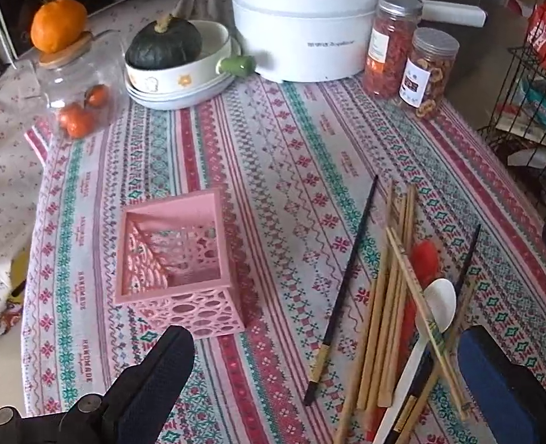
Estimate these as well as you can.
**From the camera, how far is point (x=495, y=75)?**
It's about 47.1 inches away.

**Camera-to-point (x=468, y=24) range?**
Maybe 18.5 inches.

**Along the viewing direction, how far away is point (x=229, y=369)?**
Roughly 10.5 inches.

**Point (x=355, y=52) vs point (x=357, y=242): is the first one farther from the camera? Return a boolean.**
true

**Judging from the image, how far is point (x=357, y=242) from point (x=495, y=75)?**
I get 55.0 inches.

